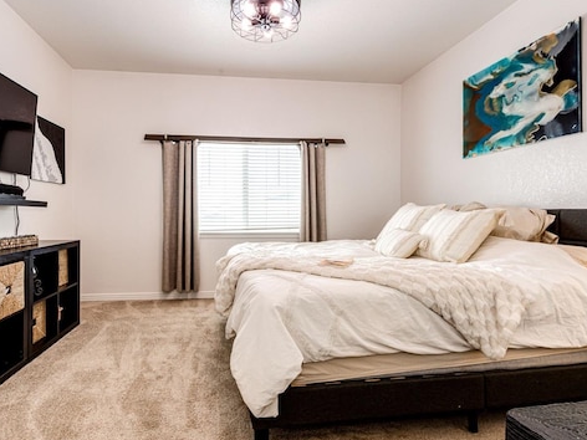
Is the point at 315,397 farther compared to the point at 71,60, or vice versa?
the point at 71,60

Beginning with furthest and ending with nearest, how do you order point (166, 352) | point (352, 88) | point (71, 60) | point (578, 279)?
point (352, 88) > point (71, 60) > point (166, 352) > point (578, 279)

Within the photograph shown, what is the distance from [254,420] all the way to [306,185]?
126 inches

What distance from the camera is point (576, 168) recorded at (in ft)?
8.32

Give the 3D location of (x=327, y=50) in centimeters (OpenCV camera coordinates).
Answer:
(33, -170, 370)

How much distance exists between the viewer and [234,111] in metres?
4.31

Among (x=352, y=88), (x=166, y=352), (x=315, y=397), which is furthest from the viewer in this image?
(x=352, y=88)

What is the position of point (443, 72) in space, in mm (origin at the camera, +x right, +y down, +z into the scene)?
(1520, -1516, 3901)

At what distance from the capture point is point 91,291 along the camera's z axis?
4.00m

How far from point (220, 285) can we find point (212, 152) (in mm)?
2405

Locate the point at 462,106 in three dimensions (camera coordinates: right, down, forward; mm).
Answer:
(1567, -1073, 3592)

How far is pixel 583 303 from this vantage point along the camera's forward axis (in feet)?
6.20

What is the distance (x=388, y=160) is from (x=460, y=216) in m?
2.32

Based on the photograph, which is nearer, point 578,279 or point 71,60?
point 578,279

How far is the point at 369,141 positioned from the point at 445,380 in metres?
3.48

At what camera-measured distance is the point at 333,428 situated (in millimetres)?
1772

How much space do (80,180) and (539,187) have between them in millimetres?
4338

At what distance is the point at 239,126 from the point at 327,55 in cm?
127

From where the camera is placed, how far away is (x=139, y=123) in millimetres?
4088

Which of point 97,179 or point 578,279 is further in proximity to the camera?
point 97,179

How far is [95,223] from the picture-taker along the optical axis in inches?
158

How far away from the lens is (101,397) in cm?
194

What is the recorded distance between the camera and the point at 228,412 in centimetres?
185
